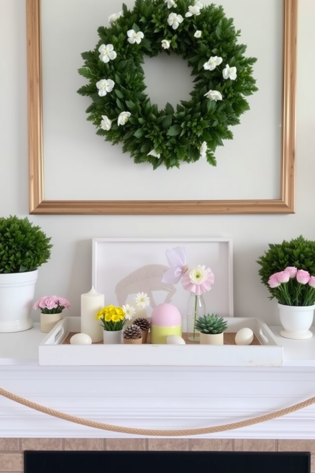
the white pillar candle grip opening (m) ... 0.06
true width of the glass bottle vase at (193, 315) (m) ... 0.04
camera range to the pink carnation in pot at (52, 305) (m) ... 1.87
the glass bottle vase at (193, 315) real-world length (m) ... 0.12
camera range to the white wooden tray (m) ... 1.68
the white wooden tray longest dimension (m) ... 0.59
the white pillar candle maximum length (m) ... 0.15
